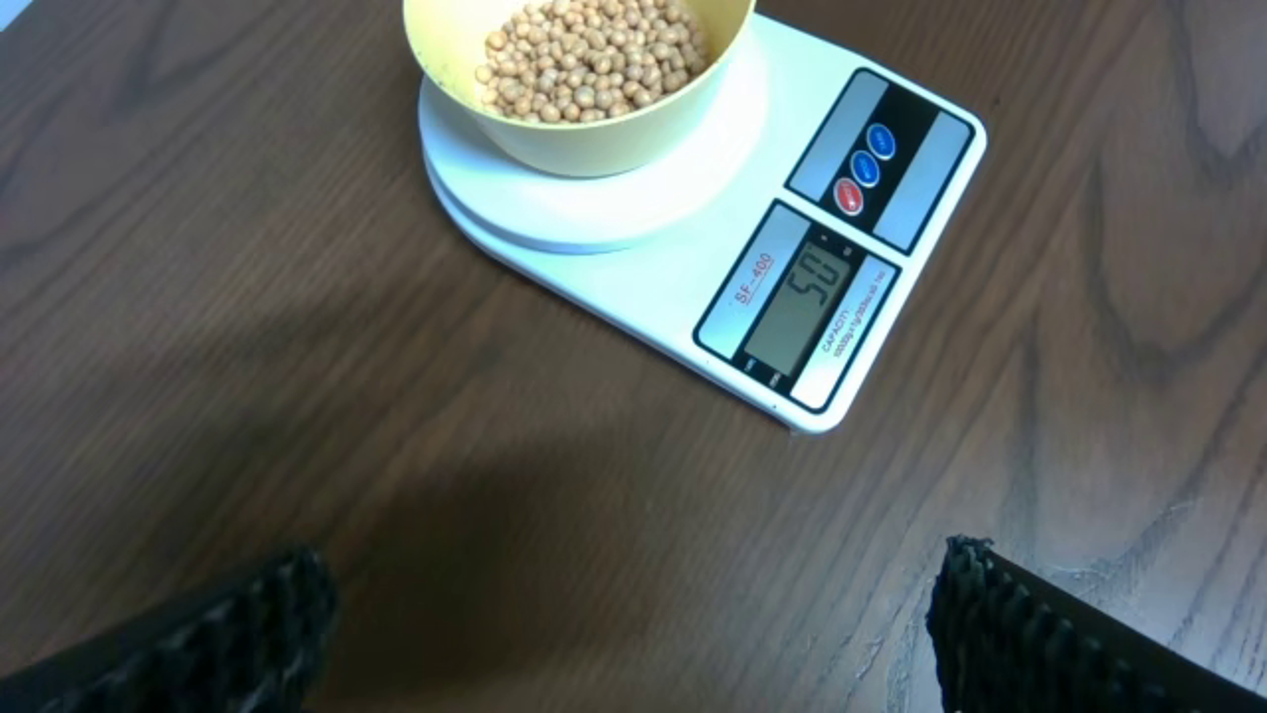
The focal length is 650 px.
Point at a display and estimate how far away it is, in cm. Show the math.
Pixel: (816, 278)
Opposite edges: (774, 293), (821, 321)
Span in pixels = sqrt((821 - 774)^2 + (321 - 293)^2) = 55 px
Actual span: about 2.0 cm
Distance = focal length * actual span / span in pixels = 650 * 2.0 / 55 = 23.6 cm
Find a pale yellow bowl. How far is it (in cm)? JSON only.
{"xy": [604, 147], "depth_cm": 21.4}
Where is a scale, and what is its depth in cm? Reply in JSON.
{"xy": [745, 250], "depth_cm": 24.7}
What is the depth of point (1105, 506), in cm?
22.4
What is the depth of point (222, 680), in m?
0.076
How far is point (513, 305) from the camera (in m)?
0.269
